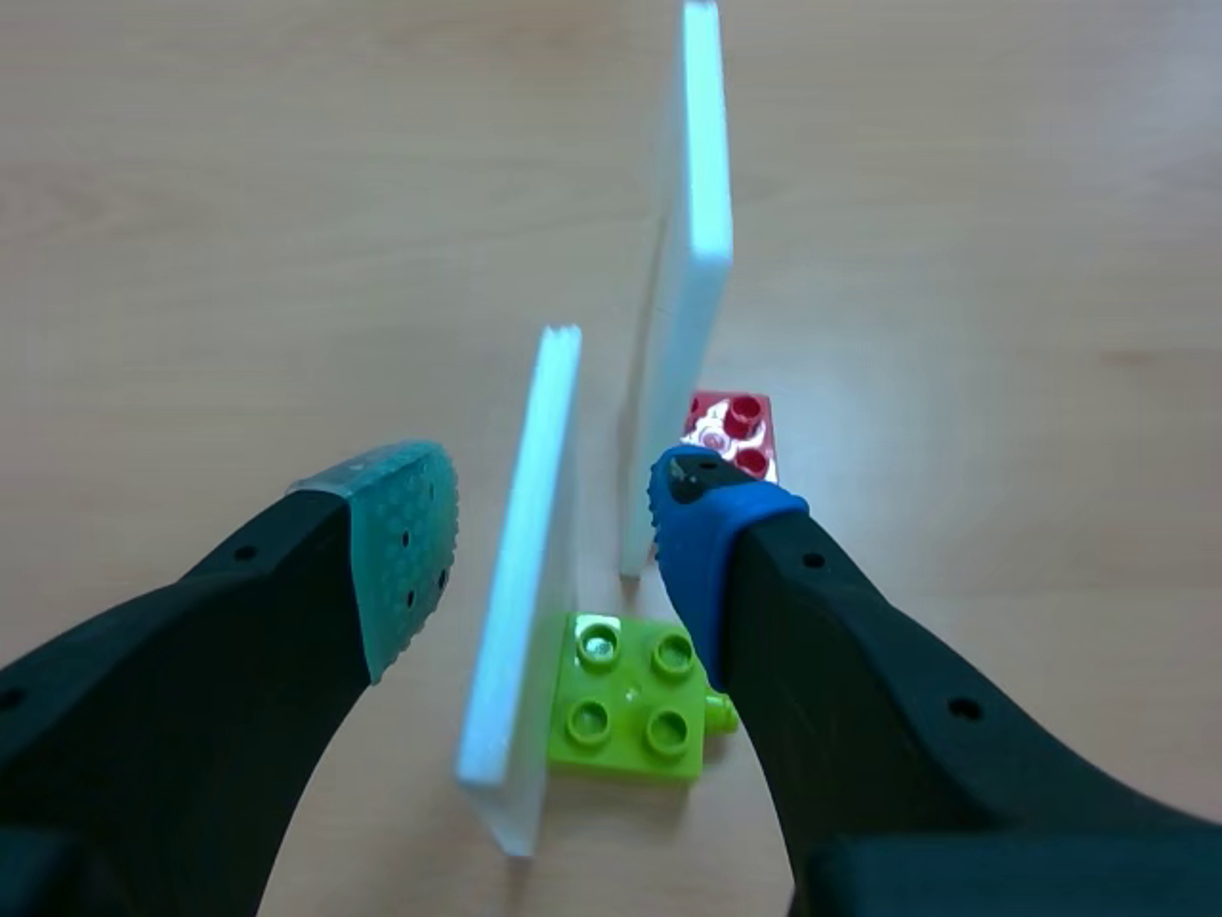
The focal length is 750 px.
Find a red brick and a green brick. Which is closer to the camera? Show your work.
Red brick: pixel (730, 430), depth ≈ 19.3 cm
Green brick: pixel (640, 702), depth ≈ 15.8 cm
Comparison: 15.8 < 19.3
Answer: green brick
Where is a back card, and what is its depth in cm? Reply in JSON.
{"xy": [688, 230], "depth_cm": 9.9}
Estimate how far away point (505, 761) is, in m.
0.082
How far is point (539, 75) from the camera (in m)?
0.310
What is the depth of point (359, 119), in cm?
29.1
